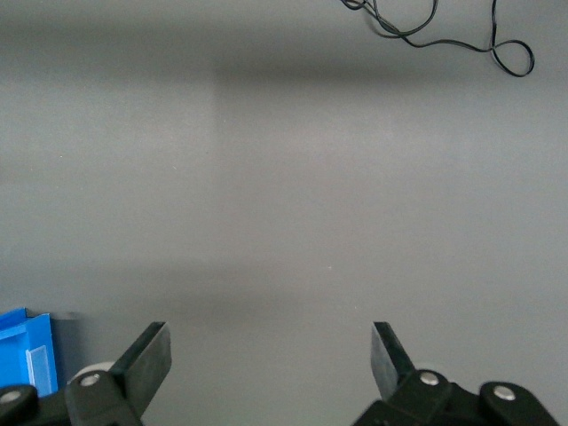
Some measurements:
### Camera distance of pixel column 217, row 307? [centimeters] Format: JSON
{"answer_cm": 62.0}

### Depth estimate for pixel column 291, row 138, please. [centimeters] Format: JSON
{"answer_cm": 57.8}

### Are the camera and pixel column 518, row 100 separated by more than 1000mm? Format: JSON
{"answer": false}

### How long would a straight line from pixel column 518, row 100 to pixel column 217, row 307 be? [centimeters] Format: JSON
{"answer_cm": 62.5}

